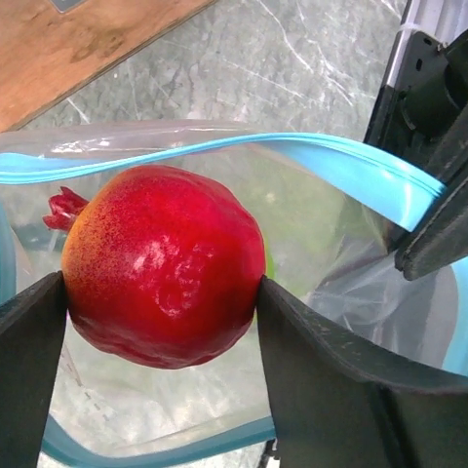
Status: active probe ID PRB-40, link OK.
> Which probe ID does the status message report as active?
The active probe ID is PRB-40.
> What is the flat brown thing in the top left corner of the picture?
It looks like a piece of wood, such as a board.
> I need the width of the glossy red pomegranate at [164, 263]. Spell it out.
Seven centimetres.
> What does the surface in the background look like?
Grey, marble-like with pale veins
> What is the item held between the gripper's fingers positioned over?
An open clear plastic bag
